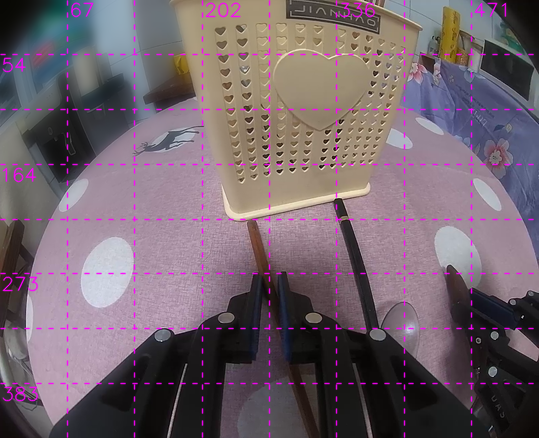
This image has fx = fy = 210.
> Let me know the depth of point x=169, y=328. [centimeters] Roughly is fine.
11 centimeters.
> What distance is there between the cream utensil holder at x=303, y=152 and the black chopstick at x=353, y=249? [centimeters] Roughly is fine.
8 centimeters.
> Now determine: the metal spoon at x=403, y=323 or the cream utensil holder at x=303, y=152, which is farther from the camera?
The cream utensil holder.
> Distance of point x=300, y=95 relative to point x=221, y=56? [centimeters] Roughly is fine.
5 centimeters.
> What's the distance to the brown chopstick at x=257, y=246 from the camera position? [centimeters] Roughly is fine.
15 centimeters.
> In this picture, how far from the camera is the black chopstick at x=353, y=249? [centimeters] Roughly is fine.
14 centimeters.
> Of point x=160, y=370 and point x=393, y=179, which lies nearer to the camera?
Point x=160, y=370.
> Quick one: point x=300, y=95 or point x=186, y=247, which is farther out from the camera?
Point x=186, y=247.
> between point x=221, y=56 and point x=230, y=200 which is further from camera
Point x=230, y=200.
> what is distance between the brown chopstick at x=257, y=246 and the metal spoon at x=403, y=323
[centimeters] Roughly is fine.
11 centimeters.
